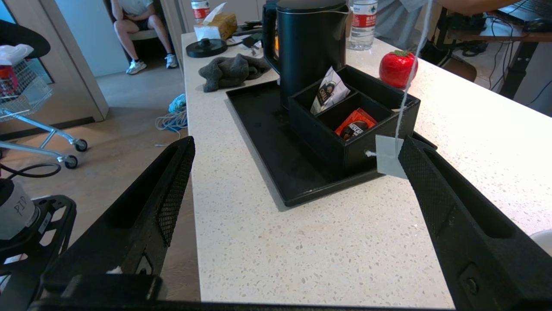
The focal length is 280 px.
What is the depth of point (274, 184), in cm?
39.2
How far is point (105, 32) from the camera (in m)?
2.965
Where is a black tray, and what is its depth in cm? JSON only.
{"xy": [303, 178], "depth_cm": 40.5}
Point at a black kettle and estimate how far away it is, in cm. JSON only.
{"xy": [311, 20], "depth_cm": 44.8}
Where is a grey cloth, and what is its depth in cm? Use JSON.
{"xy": [229, 70], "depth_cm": 67.5}
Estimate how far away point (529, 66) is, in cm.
120.0
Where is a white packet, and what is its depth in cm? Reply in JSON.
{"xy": [334, 91], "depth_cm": 44.5}
